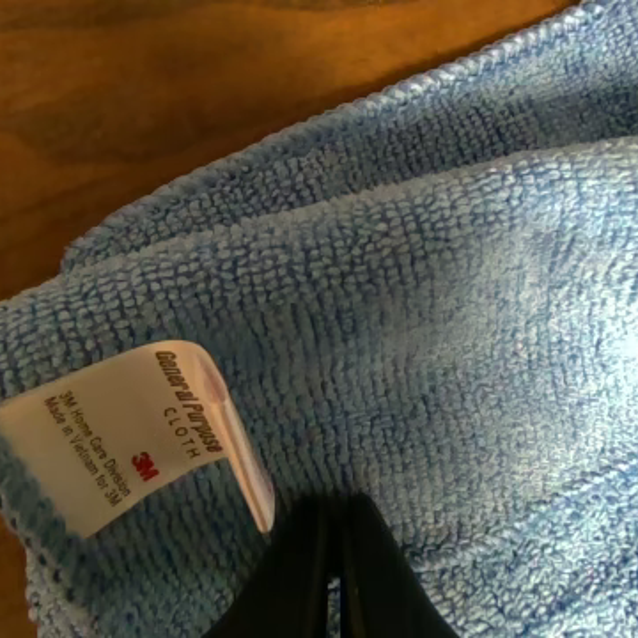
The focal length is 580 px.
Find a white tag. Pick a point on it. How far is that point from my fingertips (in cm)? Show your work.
Where the fingertips would meet: pixel (322, 523), depth ≈ 9.5 cm
White tag: pixel (140, 435), depth ≈ 7.9 cm
Ahead = object depth − fingertip depth = 7.9 − 9.5 = -1.6 cm
Right of the fingertips ≈ -2.5 cm
Down from the fingertips ≈ -1.8 cm
Total distance = √(ahead² + right² + down²) = √((-1.6)² + (-2.5)² + (-1.8)²) = 3.5 cm
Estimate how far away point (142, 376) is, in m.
0.076
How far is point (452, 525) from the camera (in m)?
0.093
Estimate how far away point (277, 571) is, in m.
0.067
